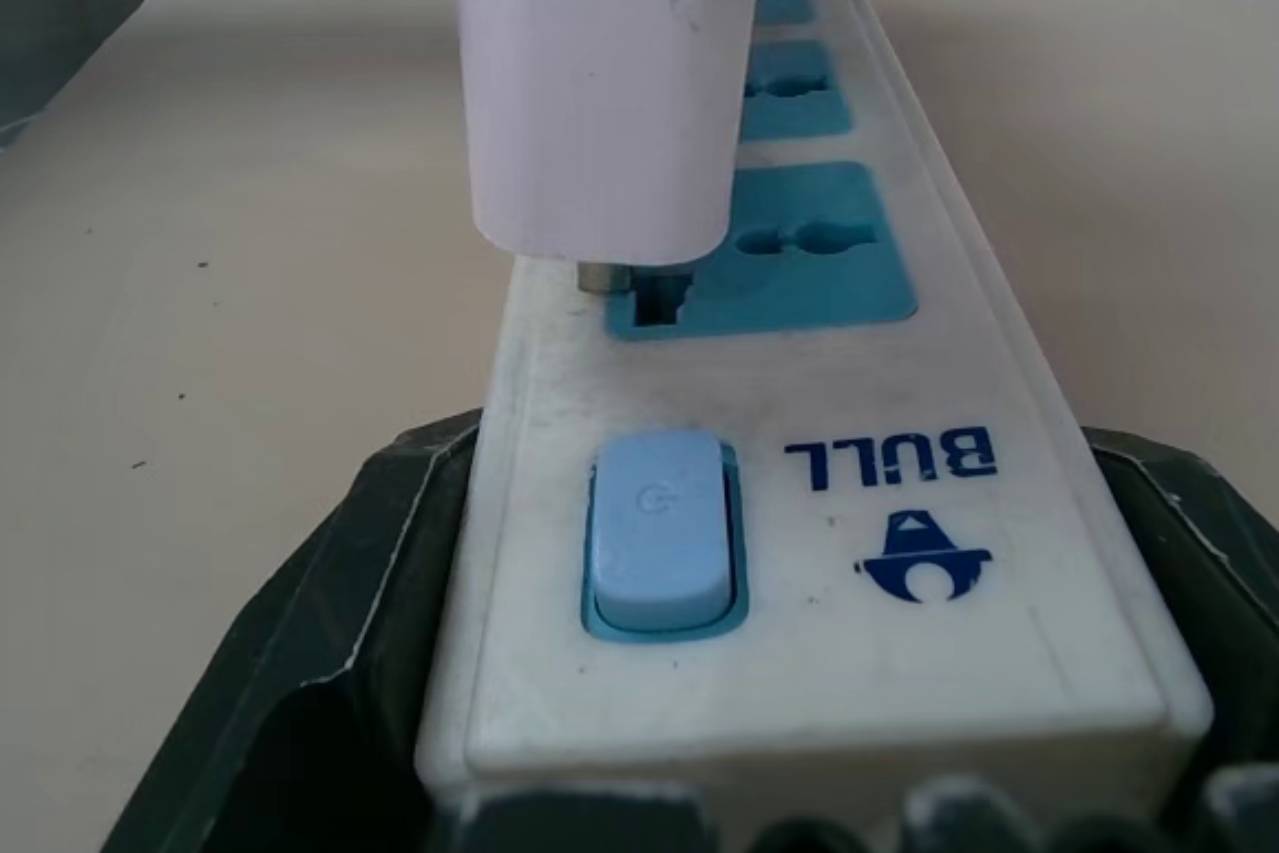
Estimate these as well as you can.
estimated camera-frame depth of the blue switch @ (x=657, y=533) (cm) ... 7
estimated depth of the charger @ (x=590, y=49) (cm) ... 7
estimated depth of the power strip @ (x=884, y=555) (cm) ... 7
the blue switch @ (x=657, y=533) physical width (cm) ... 1
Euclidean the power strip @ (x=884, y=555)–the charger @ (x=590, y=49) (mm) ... 47
